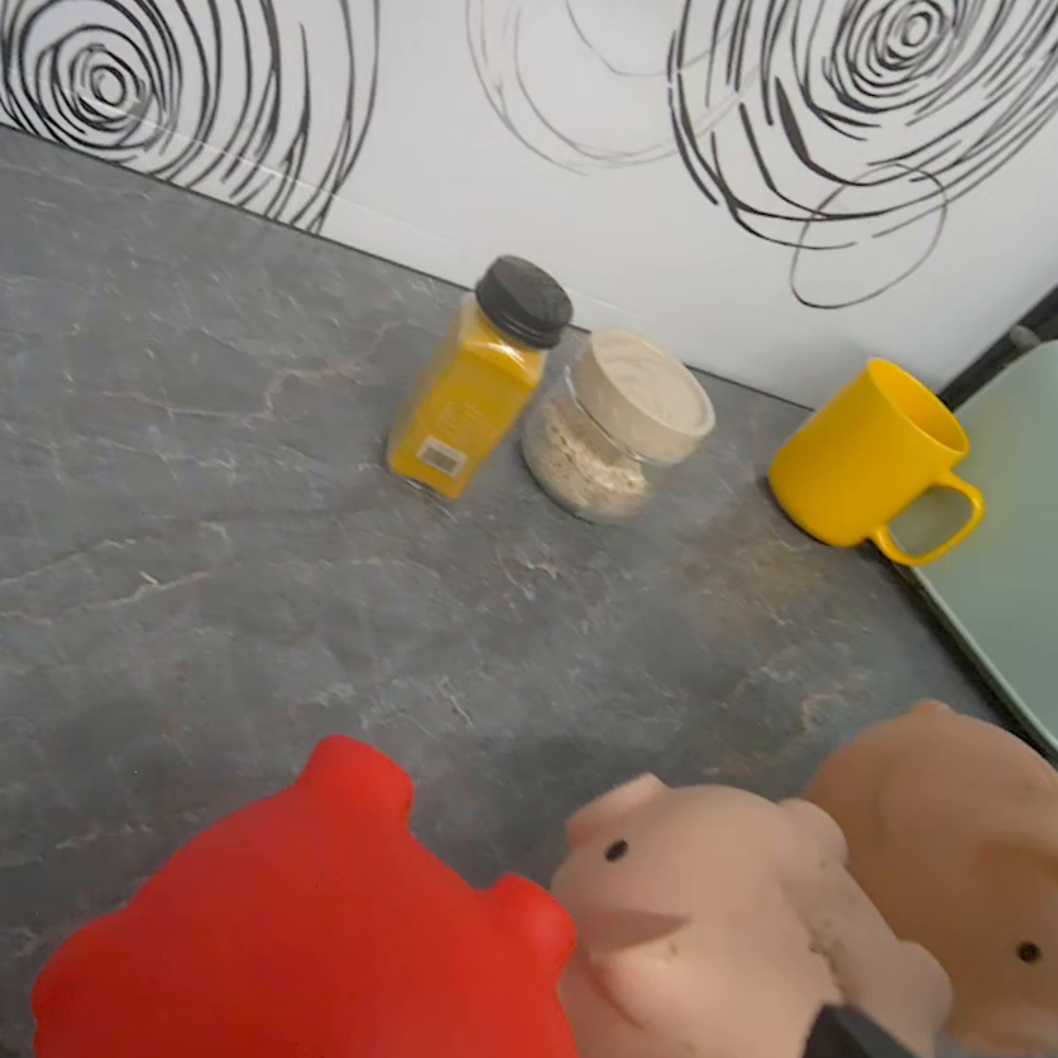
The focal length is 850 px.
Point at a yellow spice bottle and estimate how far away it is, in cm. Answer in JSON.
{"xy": [475, 386], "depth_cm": 37.7}
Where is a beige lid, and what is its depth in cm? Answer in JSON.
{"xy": [636, 391], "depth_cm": 42.4}
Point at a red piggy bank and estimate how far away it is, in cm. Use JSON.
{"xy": [300, 1028], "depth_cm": 15.5}
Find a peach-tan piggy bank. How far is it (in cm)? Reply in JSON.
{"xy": [729, 928], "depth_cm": 22.6}
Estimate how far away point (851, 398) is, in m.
0.548
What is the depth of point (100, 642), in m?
0.295
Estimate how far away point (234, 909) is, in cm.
17.1
